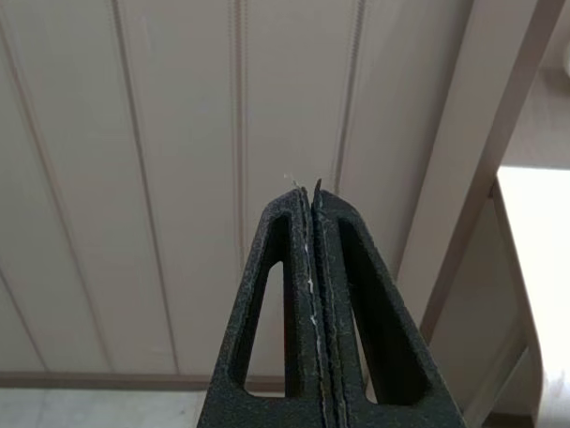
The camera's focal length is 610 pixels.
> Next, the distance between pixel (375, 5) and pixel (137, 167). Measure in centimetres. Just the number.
33.5
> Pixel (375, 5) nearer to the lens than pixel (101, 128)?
yes
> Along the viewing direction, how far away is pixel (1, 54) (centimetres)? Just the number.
63.2
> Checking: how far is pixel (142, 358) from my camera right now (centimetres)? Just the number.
103.9
